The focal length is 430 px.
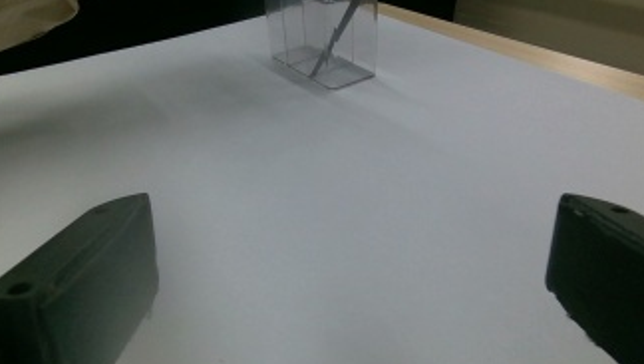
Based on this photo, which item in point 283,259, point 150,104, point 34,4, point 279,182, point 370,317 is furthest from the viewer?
point 150,104

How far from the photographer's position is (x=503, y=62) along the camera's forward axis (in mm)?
452

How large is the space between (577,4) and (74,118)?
4.978ft

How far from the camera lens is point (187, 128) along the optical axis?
15.16 inches

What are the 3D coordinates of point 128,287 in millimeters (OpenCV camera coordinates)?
(-34, 19, 76)

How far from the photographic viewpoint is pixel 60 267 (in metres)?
0.061

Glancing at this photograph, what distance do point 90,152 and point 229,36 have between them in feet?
0.943

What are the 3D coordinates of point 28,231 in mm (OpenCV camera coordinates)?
(-199, 34, 287)

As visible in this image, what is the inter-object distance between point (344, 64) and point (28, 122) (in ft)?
1.050

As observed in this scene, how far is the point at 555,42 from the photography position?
58.39 inches

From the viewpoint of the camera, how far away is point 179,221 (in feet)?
0.933

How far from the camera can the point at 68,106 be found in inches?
17.51

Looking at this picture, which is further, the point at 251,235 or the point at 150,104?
the point at 150,104

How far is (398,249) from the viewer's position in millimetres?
250

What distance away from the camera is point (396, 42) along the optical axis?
1.690 ft

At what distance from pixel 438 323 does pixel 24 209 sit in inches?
11.50

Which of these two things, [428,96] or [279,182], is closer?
[279,182]

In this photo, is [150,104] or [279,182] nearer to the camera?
[279,182]

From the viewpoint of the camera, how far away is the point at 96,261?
66 mm

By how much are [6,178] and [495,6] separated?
1.670m

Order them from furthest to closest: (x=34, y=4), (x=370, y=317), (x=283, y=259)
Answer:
(x=34, y=4) > (x=283, y=259) > (x=370, y=317)

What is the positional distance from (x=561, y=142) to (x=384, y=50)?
23.6 cm

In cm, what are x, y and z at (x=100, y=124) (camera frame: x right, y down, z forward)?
(-21.1, -5.5, 40.5)
